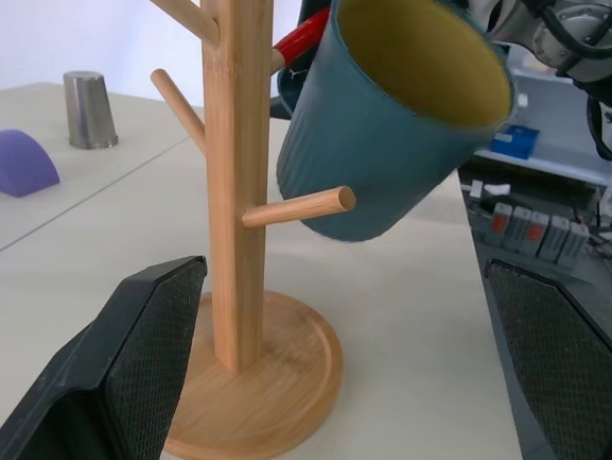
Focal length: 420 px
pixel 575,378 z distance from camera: 68 millimeters
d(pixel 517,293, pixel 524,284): 3 millimeters
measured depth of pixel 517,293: 89 millimeters
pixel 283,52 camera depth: 178 millimeters
